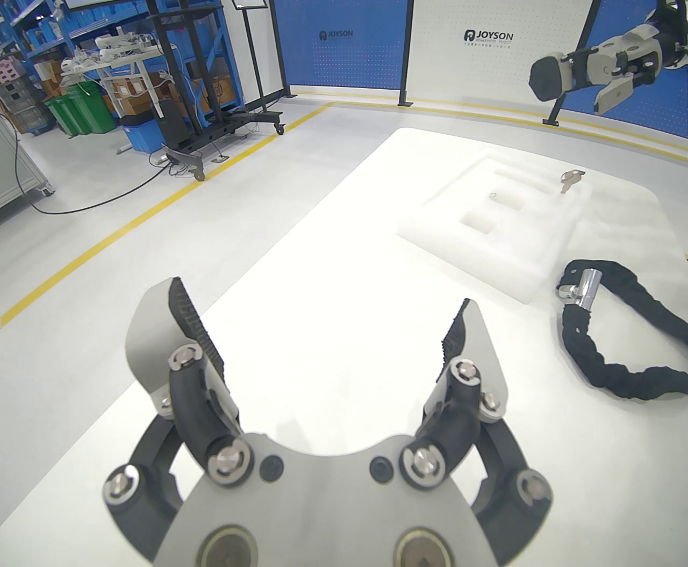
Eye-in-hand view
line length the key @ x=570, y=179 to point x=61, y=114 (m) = 5.0
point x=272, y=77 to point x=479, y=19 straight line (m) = 2.3
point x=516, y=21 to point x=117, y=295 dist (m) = 3.4
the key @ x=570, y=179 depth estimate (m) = 0.4
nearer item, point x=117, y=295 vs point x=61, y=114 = point x=117, y=295
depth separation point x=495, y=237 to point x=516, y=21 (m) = 1.5
